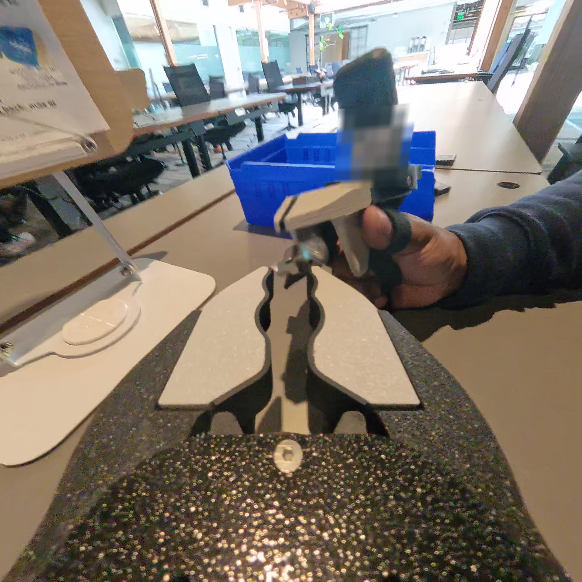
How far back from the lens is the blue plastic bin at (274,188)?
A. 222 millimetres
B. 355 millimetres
B
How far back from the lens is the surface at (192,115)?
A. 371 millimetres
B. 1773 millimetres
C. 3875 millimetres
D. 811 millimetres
B
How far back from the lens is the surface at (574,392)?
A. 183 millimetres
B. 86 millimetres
A
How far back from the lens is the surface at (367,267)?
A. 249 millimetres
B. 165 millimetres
B
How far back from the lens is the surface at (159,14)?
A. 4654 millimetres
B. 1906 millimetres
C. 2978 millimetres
A
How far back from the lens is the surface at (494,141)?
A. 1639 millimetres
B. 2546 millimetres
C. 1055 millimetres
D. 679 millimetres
D
